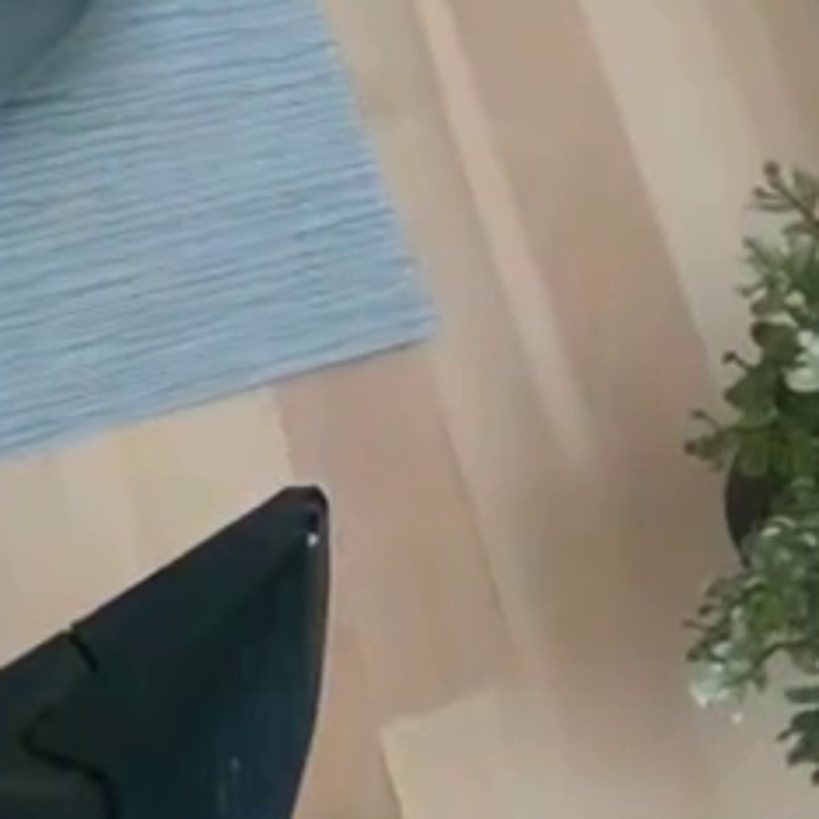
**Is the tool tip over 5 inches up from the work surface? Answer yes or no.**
Yes

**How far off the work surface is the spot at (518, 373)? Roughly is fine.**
0 inches

